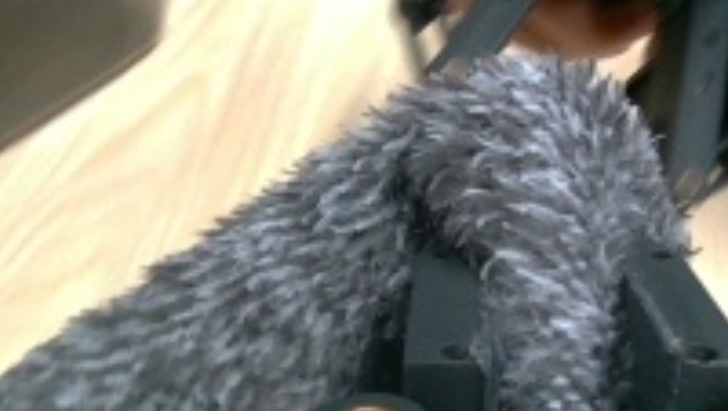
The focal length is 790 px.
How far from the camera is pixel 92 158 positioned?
0.303 m

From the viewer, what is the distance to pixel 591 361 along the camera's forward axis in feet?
0.277

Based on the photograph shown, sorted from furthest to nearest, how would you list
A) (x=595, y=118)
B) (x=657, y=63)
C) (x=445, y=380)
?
(x=657, y=63)
(x=595, y=118)
(x=445, y=380)

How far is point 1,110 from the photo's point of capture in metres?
0.295

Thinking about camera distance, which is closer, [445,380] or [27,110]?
[445,380]

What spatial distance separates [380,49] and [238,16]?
6.4 centimetres

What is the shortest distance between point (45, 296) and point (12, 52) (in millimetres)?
83

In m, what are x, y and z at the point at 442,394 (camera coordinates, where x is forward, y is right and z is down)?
(0.077, 0.008, 0.019)

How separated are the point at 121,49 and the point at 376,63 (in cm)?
10.3

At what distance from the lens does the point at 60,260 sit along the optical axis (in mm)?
273

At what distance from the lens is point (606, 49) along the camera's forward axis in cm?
21.6

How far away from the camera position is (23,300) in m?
0.262

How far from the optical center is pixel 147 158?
30.6 cm

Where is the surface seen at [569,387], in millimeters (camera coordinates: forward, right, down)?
(82, 22, 20)

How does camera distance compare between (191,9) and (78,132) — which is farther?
(191,9)

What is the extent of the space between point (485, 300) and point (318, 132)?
0.780 feet

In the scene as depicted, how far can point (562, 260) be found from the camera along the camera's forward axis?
90 millimetres

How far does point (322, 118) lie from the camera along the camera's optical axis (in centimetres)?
32.8

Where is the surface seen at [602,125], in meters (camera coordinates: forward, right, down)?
(0.102, 0.032, -0.011)

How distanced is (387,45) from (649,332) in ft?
0.969

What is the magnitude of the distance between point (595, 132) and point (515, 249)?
2.1 centimetres

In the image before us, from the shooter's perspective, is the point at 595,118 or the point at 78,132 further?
the point at 78,132

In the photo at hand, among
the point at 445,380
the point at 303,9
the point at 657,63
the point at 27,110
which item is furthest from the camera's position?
the point at 303,9
